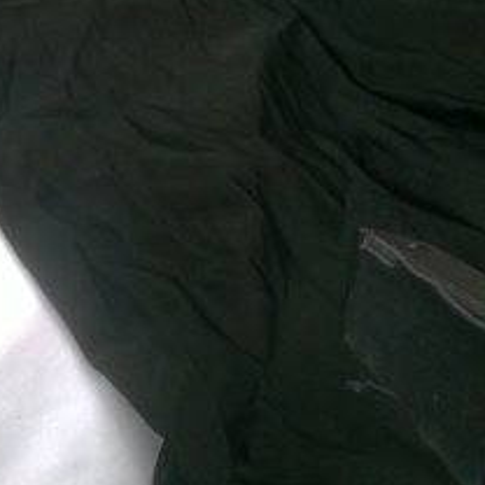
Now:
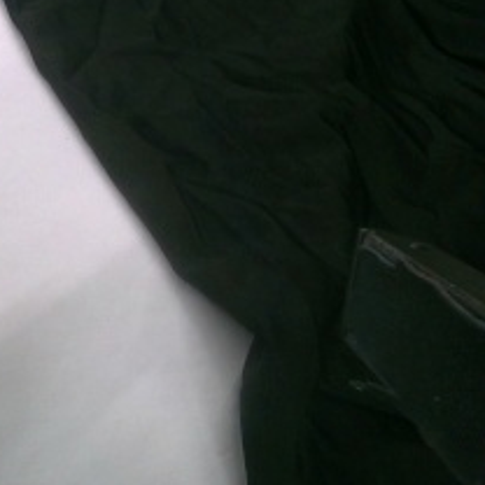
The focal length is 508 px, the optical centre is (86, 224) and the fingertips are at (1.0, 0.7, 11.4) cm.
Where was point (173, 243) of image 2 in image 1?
[85, 328]
